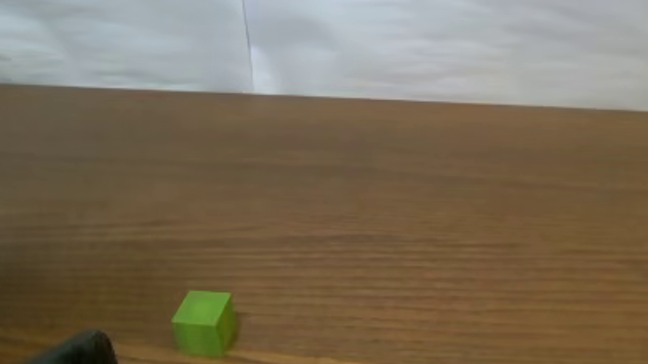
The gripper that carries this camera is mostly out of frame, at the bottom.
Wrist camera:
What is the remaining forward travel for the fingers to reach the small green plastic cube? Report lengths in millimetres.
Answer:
144 mm
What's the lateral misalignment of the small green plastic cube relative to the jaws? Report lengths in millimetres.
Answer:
left: 112 mm
